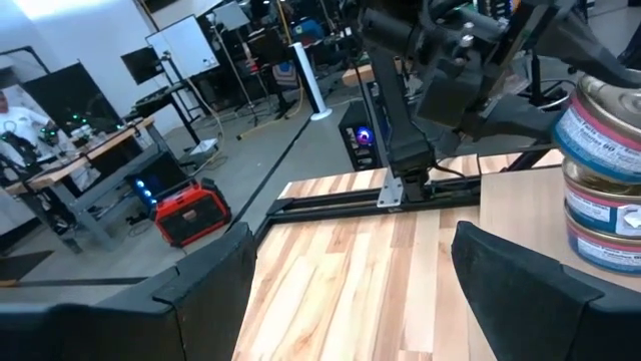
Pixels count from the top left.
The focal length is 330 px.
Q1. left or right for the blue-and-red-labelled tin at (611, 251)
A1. Right, I think.

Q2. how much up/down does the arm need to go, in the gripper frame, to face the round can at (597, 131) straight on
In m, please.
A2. Should be 0.013 m up.

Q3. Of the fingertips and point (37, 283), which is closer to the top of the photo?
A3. The fingertips are closer to the top edge than point (37, 283).

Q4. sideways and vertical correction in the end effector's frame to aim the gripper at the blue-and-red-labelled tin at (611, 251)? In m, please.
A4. It's 0.222 m right and 0.084 m down.

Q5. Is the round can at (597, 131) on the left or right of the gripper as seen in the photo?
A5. Confirmed: right.

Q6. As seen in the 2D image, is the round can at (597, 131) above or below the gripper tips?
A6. The round can at (597, 131) appears above the gripper tips in the 2D image.

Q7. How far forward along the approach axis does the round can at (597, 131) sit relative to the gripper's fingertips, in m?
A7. 0.126 m from the fingertips.

